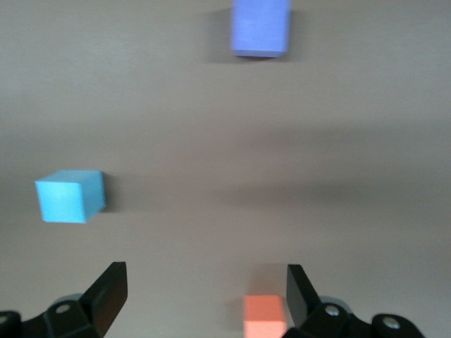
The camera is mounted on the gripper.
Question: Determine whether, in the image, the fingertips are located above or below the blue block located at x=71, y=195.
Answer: below

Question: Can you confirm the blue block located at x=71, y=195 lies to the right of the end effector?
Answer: no

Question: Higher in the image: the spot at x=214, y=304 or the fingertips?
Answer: the fingertips

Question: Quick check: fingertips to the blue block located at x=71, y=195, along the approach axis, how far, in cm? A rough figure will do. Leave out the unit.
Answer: 21

